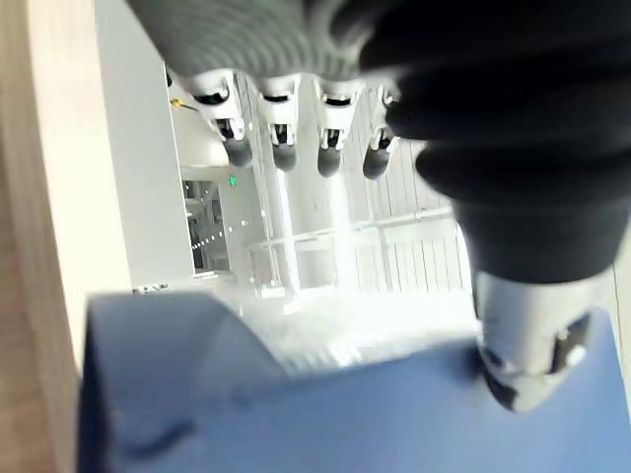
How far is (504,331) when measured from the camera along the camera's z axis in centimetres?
8.1

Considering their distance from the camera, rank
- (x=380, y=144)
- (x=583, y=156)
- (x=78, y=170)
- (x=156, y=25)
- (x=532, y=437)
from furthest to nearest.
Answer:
(x=78, y=170), (x=380, y=144), (x=532, y=437), (x=156, y=25), (x=583, y=156)

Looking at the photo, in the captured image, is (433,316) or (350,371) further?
(433,316)

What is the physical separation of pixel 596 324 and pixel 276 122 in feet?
0.668

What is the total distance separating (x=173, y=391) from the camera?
0.094 metres

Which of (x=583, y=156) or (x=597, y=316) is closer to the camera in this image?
(x=583, y=156)

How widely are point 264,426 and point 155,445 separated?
3.0 cm

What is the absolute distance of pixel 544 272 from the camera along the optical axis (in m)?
0.065

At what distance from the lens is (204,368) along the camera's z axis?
0.345 feet

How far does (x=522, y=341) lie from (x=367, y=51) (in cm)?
8.2

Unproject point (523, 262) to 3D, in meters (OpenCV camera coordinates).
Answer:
(0.045, 0.004, 0.066)

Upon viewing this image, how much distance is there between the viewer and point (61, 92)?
241 millimetres

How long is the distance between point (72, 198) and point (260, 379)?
25.4 centimetres

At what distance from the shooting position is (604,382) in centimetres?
14.7

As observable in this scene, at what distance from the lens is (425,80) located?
59 millimetres

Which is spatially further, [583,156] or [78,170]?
[78,170]

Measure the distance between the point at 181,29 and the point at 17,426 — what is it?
0.764 ft

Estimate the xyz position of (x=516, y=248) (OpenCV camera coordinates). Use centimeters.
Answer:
(4.3, 0.1, 6.5)

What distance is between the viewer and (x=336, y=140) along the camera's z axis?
19.9 centimetres

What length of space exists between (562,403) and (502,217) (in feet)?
0.431

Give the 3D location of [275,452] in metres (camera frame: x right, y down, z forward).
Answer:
(-0.014, 0.065, 0.091)

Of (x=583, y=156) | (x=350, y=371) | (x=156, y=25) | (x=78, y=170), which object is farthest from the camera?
(x=78, y=170)

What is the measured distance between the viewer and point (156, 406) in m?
0.087
